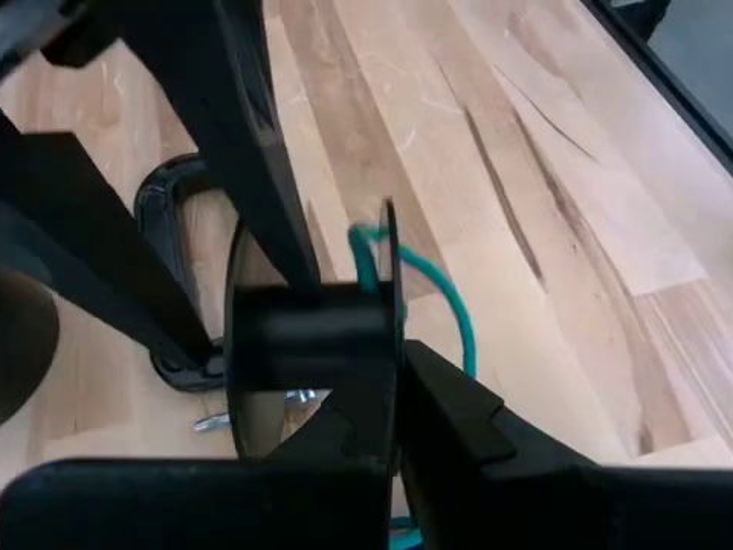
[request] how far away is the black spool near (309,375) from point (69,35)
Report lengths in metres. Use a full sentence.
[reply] From point (69,35) to the black spool near (309,375) it is 0.093 metres.
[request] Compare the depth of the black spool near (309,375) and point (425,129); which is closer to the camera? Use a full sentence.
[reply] The nearer to the camera, of the black spool near (309,375) and point (425,129), is the black spool near (309,375).
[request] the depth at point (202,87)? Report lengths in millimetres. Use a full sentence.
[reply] Measured from the camera, point (202,87) is 89 millimetres away.
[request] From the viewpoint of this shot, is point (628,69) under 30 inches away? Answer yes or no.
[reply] Yes.
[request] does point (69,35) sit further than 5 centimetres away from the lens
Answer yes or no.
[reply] Yes.
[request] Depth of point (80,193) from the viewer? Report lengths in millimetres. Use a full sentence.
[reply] The camera is separated from point (80,193) by 116 millimetres.
